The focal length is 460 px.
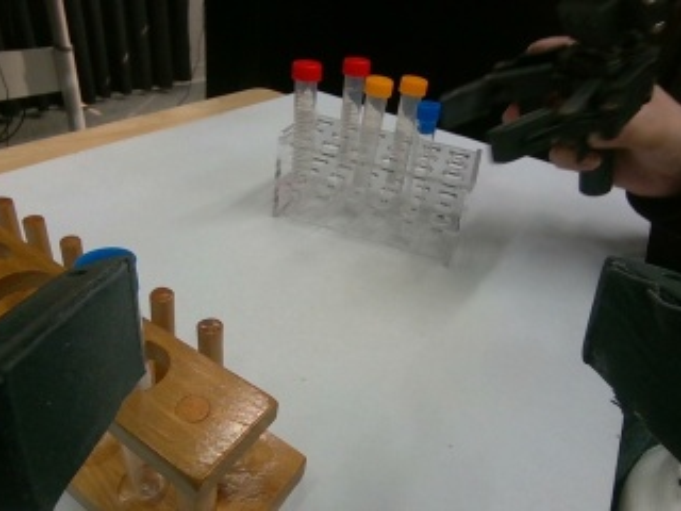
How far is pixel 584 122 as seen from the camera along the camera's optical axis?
0.946 feet

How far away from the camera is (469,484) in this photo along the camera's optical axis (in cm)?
22.2

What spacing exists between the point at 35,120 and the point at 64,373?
2381mm

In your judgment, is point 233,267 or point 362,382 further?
point 233,267

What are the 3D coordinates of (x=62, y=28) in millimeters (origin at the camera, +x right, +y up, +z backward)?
(-949, 775, -1516)

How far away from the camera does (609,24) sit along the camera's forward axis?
30.3 centimetres

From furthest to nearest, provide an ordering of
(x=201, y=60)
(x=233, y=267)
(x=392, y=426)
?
(x=201, y=60)
(x=233, y=267)
(x=392, y=426)

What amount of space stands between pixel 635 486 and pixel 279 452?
0.177 meters

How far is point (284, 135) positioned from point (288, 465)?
9.76 inches

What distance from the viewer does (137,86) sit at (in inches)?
93.64

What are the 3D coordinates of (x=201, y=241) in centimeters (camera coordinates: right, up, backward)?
(-10.8, 1.1, -35.2)

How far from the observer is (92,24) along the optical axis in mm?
2034

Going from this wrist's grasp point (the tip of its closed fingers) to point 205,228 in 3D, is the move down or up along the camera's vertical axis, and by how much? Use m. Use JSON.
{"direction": "up", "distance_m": 0.028}

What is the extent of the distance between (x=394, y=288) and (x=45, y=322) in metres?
0.291

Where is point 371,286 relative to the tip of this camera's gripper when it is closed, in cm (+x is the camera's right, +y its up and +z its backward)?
(1.7, -1.6, -22.4)

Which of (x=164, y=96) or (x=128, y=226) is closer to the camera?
(x=128, y=226)

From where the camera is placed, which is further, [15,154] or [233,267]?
[15,154]

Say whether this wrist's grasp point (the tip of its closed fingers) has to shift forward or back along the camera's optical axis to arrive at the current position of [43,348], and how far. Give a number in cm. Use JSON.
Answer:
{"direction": "back", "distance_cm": 5.4}

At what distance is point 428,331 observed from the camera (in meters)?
0.307

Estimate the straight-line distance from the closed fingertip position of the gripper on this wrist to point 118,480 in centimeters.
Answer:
14.3

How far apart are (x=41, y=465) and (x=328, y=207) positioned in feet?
1.091

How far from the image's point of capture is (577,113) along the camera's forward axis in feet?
0.945

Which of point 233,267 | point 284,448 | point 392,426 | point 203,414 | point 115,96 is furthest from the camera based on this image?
point 115,96

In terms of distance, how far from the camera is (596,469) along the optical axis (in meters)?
0.240

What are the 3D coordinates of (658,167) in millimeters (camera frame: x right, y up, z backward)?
(249, 69, -372)

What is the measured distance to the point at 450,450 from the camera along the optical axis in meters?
0.235

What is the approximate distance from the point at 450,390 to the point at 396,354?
0.037 metres
